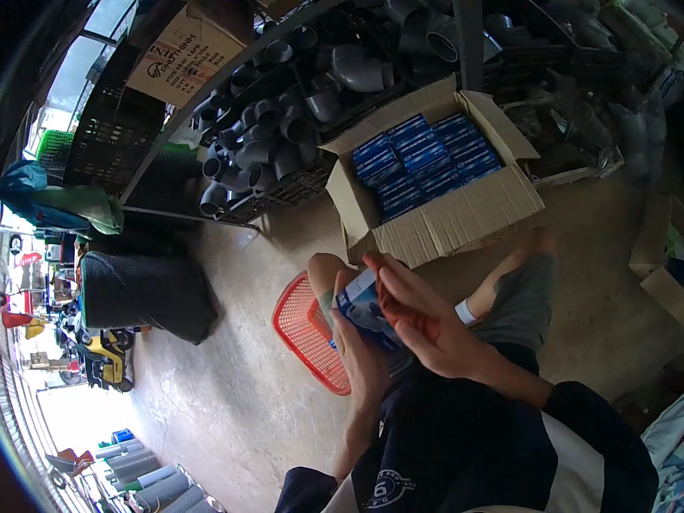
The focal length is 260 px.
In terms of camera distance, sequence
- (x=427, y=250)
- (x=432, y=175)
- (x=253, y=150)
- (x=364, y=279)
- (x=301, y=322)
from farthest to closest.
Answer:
1. (x=301, y=322)
2. (x=253, y=150)
3. (x=432, y=175)
4. (x=427, y=250)
5. (x=364, y=279)

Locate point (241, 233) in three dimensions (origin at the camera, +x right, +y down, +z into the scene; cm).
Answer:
(-58.6, -13.4, 144.0)

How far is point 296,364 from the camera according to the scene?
1.23 meters

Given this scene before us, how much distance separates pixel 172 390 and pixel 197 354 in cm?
76.2

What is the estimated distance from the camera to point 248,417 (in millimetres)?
1395

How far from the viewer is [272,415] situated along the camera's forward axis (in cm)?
129.9

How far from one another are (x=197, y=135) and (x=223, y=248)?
101.6 cm

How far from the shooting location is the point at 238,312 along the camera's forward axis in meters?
1.45

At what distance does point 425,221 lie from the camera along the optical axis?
482 mm

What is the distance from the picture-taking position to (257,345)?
137.0cm

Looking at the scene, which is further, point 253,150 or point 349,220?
point 253,150

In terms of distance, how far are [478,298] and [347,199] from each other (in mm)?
464

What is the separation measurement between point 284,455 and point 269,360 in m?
0.65

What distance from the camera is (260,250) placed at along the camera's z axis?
1.38 meters

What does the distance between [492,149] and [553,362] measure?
2.661ft

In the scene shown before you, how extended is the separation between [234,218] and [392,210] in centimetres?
86.7

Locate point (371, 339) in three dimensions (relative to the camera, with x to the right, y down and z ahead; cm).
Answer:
(3.4, 10.0, 30.5)

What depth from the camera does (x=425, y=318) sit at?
251mm

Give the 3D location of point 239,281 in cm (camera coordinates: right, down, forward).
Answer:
(-60.6, 14.2, 146.2)

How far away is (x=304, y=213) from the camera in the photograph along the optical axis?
49.09 inches

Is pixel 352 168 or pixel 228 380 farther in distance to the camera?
pixel 228 380

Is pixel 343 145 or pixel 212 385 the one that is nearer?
pixel 343 145

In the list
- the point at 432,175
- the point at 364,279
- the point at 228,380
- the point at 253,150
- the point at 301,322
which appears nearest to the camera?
the point at 364,279
